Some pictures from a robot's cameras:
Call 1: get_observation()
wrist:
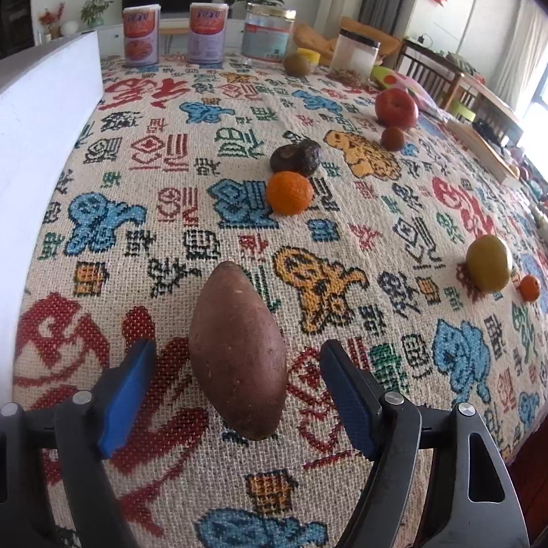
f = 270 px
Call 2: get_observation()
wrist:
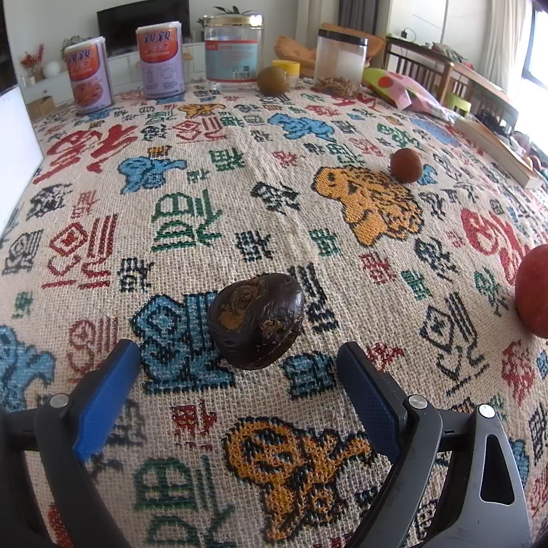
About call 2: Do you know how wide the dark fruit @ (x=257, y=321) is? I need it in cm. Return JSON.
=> {"value_cm": 3.9}
